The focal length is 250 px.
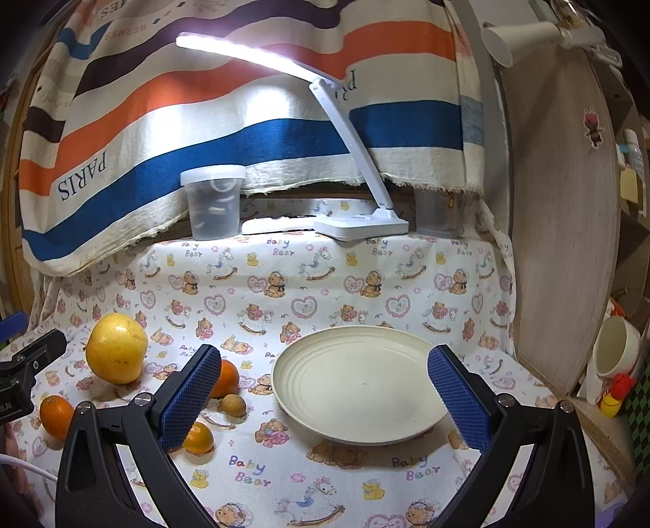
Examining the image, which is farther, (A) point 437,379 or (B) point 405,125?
(B) point 405,125

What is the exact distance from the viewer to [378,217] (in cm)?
36.2

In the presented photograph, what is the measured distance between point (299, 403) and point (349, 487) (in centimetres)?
10.3

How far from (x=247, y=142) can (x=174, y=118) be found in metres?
0.132

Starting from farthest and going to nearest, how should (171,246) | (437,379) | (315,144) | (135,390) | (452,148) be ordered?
(315,144), (171,246), (452,148), (135,390), (437,379)

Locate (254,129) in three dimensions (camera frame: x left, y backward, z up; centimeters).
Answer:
(10.6, -31.9, 21.7)

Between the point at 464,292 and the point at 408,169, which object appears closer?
the point at 408,169

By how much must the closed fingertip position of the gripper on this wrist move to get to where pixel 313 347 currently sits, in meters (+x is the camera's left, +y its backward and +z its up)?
(0.015, -0.176, -0.056)

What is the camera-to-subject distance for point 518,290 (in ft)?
0.986

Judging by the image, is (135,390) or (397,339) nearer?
(135,390)

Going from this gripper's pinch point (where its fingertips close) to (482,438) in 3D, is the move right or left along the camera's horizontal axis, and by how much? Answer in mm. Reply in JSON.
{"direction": "right", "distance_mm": 46}

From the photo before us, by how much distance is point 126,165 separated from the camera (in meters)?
0.261

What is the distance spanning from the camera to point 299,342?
0.298 metres

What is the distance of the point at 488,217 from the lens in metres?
0.330

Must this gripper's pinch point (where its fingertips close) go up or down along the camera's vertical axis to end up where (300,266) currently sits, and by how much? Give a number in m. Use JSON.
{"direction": "up", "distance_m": 0.046}

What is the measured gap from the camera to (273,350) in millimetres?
322

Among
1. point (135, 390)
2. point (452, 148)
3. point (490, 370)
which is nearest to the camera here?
point (135, 390)

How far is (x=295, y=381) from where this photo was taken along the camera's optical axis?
0.252 meters

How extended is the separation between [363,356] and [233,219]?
0.265 meters

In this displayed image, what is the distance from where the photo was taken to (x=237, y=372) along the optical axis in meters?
0.232

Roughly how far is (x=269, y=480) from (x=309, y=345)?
0.597 ft

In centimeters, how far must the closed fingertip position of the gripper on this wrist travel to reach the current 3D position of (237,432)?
14.4

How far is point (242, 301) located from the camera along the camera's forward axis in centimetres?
33.7

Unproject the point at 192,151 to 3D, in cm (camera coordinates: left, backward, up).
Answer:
(22.0, -33.6, 20.3)

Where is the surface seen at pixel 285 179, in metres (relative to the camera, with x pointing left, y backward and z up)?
(0.059, -0.348, 0.139)

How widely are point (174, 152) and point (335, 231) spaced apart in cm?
28.0

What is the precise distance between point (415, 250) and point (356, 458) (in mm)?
269
